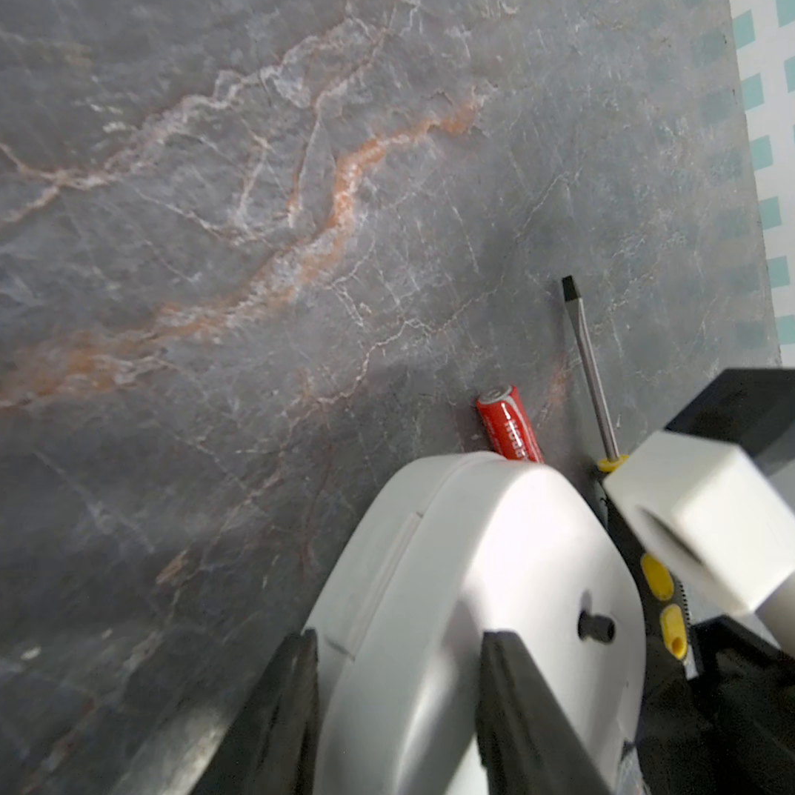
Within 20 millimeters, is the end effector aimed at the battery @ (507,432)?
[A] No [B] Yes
A
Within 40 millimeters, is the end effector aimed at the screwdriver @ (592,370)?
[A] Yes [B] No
B
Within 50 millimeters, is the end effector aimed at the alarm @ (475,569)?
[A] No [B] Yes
B
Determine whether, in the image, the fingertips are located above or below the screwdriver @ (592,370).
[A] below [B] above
A
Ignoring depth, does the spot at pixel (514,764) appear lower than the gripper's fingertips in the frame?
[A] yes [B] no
A
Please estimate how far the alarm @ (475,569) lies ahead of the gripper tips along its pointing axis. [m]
0.012 meters
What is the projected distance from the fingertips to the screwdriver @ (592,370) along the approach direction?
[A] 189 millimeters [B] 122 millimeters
B
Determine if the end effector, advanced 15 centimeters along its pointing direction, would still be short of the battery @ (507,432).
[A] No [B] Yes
A
